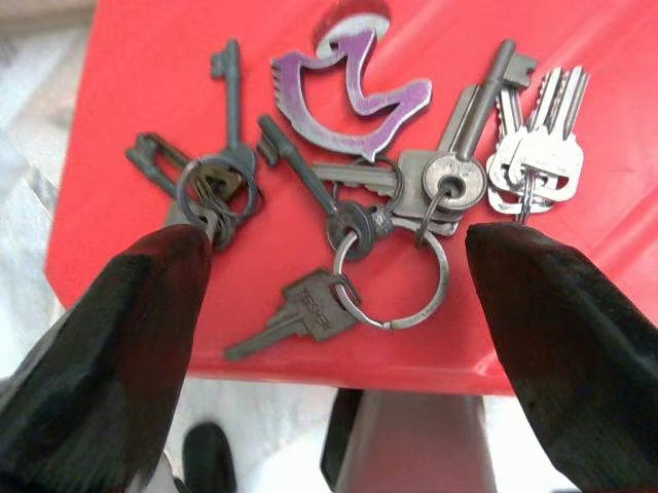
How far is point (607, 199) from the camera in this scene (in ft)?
0.354

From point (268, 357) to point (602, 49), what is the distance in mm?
135

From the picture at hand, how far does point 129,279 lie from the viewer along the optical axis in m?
0.065

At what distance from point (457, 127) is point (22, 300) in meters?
0.836

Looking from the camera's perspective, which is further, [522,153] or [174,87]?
[174,87]

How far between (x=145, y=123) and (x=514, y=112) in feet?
0.448

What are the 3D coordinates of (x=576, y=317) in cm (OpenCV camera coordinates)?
(3.8, 1.1, 6.2)

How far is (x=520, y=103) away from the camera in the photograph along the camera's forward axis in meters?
0.121

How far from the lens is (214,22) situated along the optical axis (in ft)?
0.539

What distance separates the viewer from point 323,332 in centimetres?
12.0

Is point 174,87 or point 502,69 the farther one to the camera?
point 174,87

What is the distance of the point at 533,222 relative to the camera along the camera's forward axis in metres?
0.112

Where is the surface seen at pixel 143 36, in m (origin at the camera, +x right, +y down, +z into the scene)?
(-0.078, -0.089, 0.176)

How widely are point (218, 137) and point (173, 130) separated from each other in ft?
0.069

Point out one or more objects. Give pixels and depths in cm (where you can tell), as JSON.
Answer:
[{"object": "purple bird-shaped fob", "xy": [345, 88], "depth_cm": 13.8}, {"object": "large split ring", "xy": [411, 288]}]

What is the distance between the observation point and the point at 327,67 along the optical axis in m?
0.142

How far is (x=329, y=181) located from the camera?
125mm

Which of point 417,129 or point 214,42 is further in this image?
point 214,42
